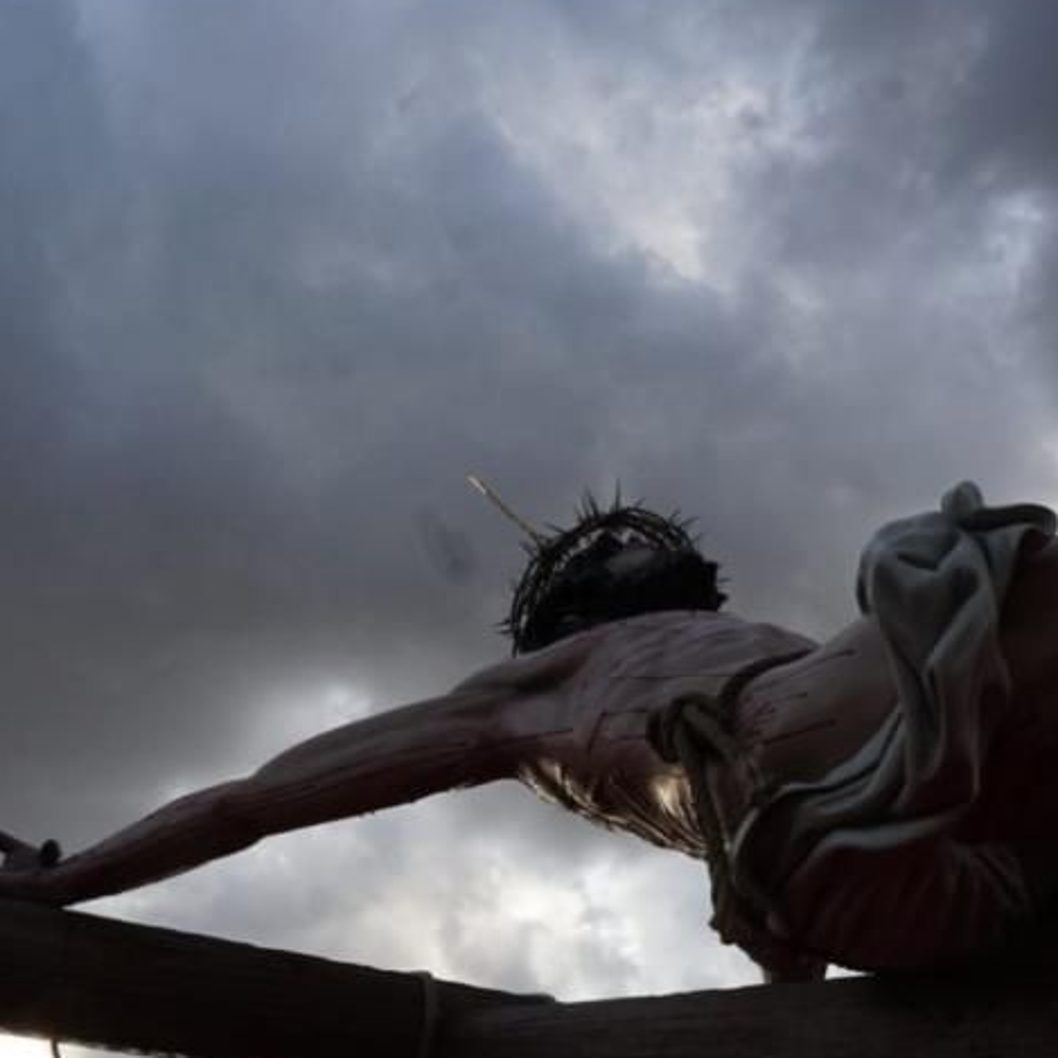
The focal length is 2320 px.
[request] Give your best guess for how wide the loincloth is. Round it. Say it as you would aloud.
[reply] thirty-four centimetres
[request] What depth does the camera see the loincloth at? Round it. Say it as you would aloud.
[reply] two hundred twelve centimetres
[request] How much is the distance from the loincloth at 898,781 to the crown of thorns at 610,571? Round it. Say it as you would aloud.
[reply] eighty-nine centimetres
